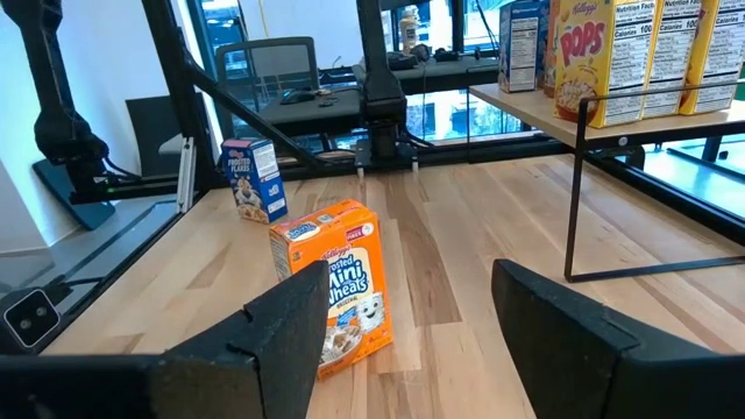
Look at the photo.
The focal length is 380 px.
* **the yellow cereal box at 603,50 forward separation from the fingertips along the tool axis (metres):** 0.251
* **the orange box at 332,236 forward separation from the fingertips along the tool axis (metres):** 0.150
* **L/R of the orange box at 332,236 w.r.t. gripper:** left
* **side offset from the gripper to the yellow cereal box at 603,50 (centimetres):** 17.9 to the right
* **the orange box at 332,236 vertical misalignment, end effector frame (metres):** 0.057 down
